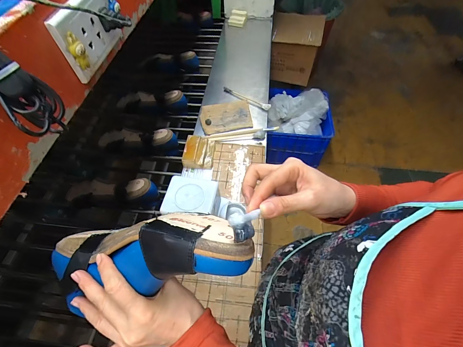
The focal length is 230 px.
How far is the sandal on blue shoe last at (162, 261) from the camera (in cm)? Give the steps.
Opposite edges: (62, 289), (252, 238)
Physical size parallel to the image plane ≈ 20.4 cm
Size in the image = sqrt((252 - 62)^2 + (289 - 238)^2) = 197 px
Distance = focal length * physical size / size in the image = 230 * 20.4 / 197 = 23.8 cm
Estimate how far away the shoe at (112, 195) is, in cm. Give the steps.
Opposite edges: (67, 193), (159, 194)
Physical size parallel to the image plane ≈ 25.6 cm
Size in the image = sqrt((159 - 67)^2 + (194 - 193)^2) = 92 px
Distance = focal length * physical size / size in the image = 230 * 25.6 / 92 = 64.0 cm
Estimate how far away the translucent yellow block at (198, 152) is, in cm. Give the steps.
Opposite edges: (198, 135), (198, 169)
Physical size parallel to the image plane ≈ 9.6 cm
Size in the image = 169 - 135 = 34 px
Distance = focal length * physical size / size in the image = 230 * 9.6 / 34 = 64.9 cm
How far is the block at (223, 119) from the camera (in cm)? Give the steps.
Opposite edges: (200, 121), (250, 113)
Physical size parallel to the image plane ≈ 17.2 cm
Size in the image = sqrt((250 - 200)^2 + (121 - 113)^2) = 51 px
Distance = focal length * physical size / size in the image = 230 * 17.2 / 51 = 77.6 cm
